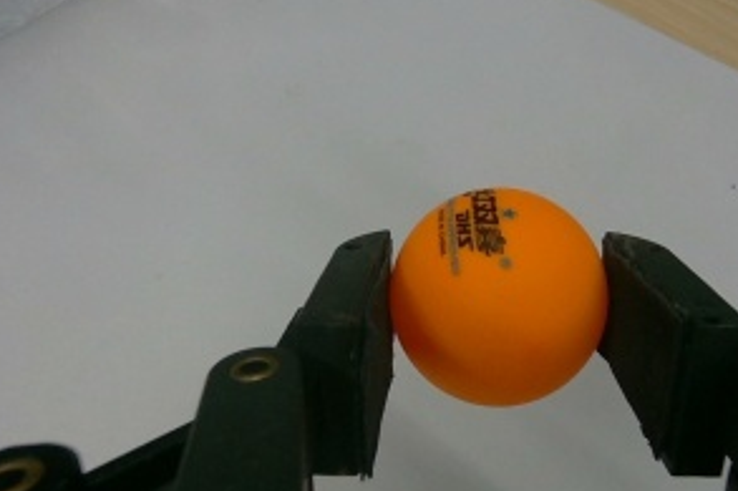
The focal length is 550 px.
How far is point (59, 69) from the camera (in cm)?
23.7
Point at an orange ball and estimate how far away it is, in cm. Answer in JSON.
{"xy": [499, 293], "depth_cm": 8.1}
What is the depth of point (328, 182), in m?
0.219
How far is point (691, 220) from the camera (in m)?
0.222
